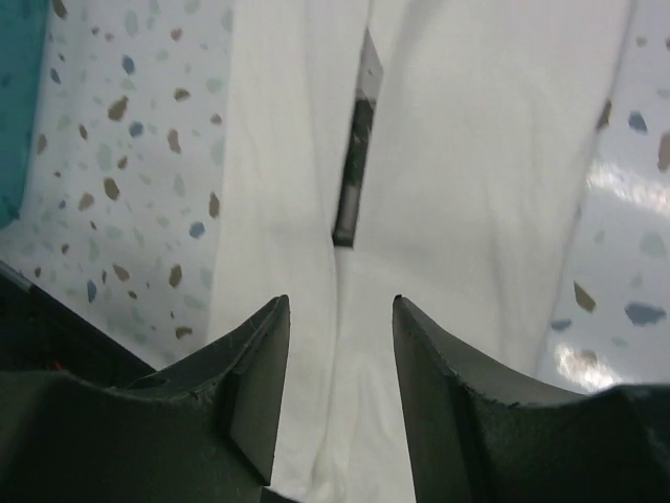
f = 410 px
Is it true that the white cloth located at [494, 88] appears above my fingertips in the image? Yes.
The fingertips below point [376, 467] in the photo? No.
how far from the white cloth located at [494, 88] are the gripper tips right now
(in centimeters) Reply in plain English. It measures 17.1 cm.
